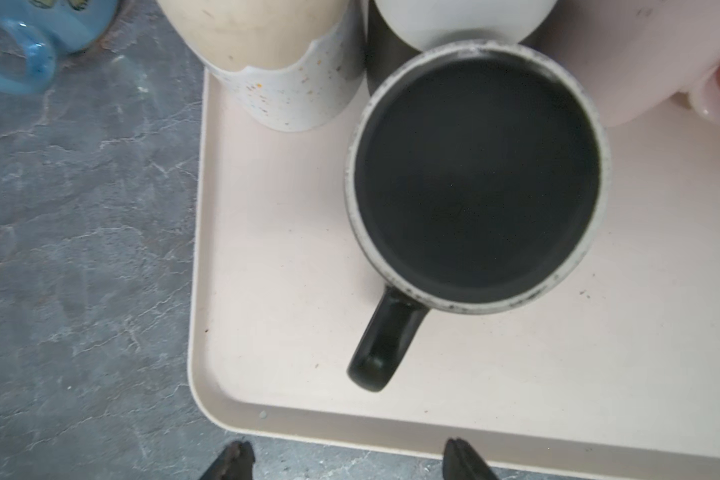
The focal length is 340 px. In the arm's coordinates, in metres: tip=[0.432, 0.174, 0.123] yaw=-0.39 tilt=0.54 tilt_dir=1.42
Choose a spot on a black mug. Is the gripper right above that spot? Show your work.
Black mug: pixel (477, 163)
Going straight down, the gripper lands at: (370, 366)
Error right in the image ≈ 0.040 m
Error up in the image ≈ 0.080 m
Image right, in the arm's axes = (cos(yaw), sin(yaw)) = (cos(-0.39), sin(-0.39)) = (0.925, -0.380)
Image up, in the arm's axes = (-sin(yaw), cos(yaw)) = (0.380, 0.925)
Move = error right × image right + error up × image up = 0.040 × (0.925, -0.380) + 0.080 × (0.380, 0.925) = (0.067, 0.059) m
Target = tip + move = (0.432, 0.174) + (0.067, 0.059) = (0.499, 0.233) m
Length of the move = √(0.067² + 0.059²) = 0.089 m
Lined up (within 0.02 m)? 0.089 ≥ 0.02, so no
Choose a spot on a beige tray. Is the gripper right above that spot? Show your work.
Beige tray: pixel (665, 374)
Going straight down, the gripper lands at: (370, 366)
Error right in the image ≈ 0.158 m
Error up in the image ≈ -0.001 m
Image right, in the arm's axes = (cos(yaw), sin(yaw)) = (cos(-0.39), sin(-0.39)) = (0.925, -0.380)
Image up, in the arm's axes = (-sin(yaw), cos(yaw)) = (0.380, 0.925)
Move = error right × image right + error up × image up = 0.158 × (0.925, -0.380) + (-0.001) × (0.380, 0.925) = (0.146, -0.061) m
Target = tip + move = (0.432, 0.174) + (0.146, -0.061) = (0.578, 0.113) m
Length of the move = √(0.146² + (-0.061)²) = 0.158 m
Lined up (within 0.02 m)? 0.158 ≥ 0.02, so no
